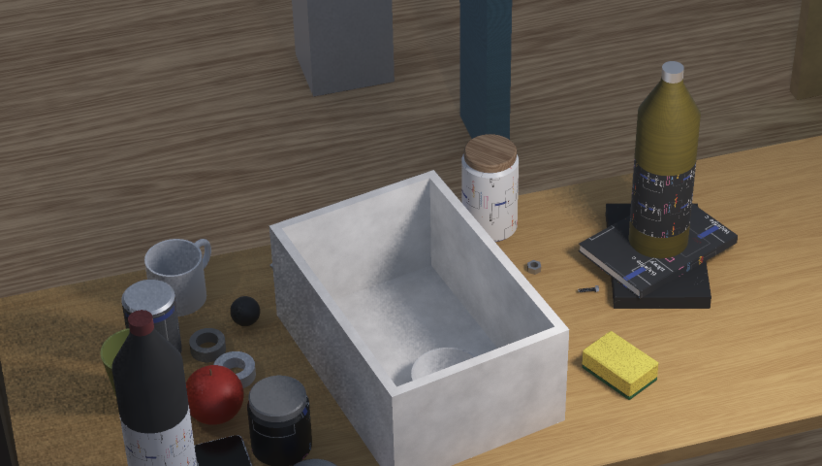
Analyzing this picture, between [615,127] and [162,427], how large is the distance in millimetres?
2210

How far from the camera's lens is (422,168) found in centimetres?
430.8

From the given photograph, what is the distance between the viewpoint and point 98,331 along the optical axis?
277.1 centimetres

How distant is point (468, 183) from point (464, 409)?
0.454 m

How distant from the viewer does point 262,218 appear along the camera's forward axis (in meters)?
4.185

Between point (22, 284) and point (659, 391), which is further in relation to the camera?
point (22, 284)

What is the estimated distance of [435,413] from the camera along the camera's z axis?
2.480 metres

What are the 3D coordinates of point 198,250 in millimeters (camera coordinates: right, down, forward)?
(-309, 26, 2786)

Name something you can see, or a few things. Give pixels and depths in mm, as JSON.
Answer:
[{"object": "sponge", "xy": [619, 365], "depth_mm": 2648}]

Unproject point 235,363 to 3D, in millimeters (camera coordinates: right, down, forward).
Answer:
(-248, 184, 2704)

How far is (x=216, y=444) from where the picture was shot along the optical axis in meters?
2.586

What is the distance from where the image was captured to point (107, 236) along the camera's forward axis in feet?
13.616

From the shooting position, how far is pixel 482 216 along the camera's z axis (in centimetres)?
286.5

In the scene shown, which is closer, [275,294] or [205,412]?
[205,412]

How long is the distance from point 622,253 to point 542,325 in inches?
12.40

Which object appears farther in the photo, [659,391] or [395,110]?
[395,110]

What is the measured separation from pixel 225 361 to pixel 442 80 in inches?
77.81

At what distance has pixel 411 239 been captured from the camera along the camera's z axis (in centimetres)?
281.0
